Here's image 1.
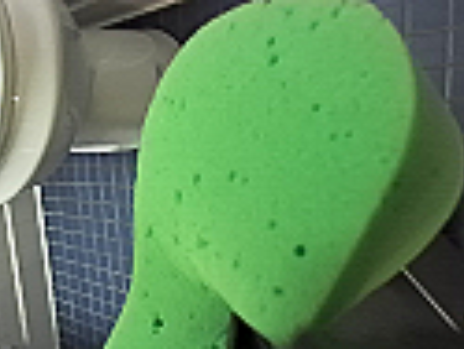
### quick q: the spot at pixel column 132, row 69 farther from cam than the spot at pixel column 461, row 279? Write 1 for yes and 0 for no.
1

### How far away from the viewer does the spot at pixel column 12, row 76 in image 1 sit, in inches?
13.3

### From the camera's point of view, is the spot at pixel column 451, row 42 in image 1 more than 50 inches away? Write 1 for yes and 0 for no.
0

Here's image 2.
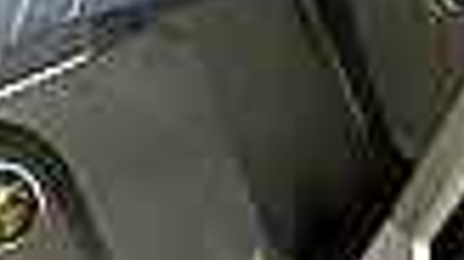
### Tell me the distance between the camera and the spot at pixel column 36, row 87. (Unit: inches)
12.8

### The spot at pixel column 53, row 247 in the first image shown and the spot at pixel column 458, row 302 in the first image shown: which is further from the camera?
spot at pixel column 53, row 247 in the first image shown

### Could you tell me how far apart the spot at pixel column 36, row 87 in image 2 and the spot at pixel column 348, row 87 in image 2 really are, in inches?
12.5

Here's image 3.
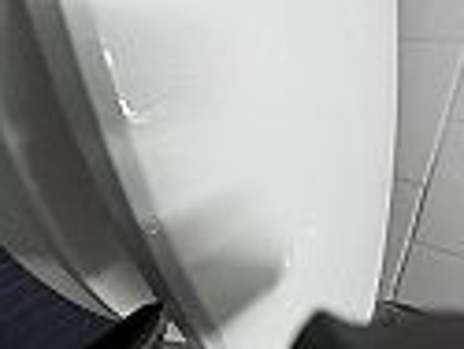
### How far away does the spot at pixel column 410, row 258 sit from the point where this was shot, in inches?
19.2

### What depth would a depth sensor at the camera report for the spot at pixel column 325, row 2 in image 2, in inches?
20.3

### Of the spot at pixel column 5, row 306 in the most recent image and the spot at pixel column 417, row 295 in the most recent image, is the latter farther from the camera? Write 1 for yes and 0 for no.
0

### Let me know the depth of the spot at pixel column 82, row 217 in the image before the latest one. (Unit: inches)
13.0

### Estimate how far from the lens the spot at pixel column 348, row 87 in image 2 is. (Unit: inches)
20.8

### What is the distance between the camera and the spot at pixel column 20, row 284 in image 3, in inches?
23.8

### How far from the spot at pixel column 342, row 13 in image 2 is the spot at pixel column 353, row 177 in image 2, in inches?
6.5

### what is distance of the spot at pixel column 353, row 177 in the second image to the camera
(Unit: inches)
20.4

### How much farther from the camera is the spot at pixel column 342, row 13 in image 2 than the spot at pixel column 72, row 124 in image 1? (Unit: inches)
3.0

